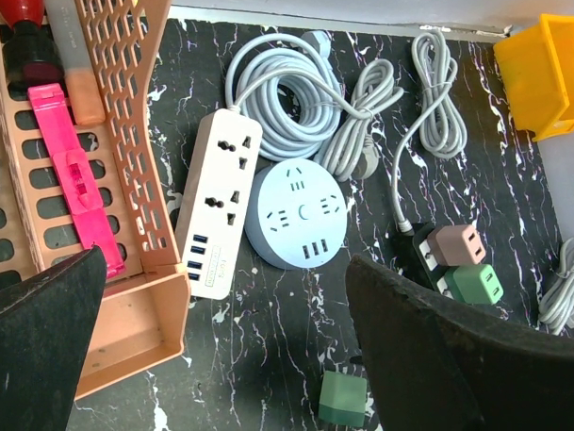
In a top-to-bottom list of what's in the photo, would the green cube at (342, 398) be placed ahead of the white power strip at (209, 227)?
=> no
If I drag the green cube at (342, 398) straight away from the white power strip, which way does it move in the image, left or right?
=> right
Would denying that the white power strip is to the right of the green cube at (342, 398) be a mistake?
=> no
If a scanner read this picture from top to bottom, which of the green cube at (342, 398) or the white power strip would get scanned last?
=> the green cube
